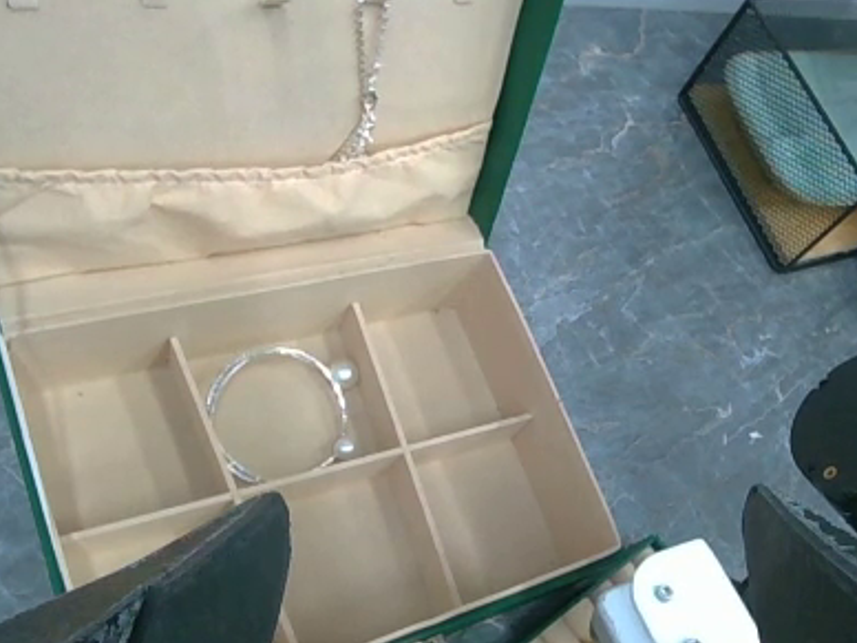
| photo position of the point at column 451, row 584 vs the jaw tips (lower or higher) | lower |
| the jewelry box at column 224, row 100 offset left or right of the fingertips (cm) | left by 11.2 |
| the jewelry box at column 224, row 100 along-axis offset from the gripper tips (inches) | 8.6 |
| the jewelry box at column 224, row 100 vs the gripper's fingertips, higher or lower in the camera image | higher |
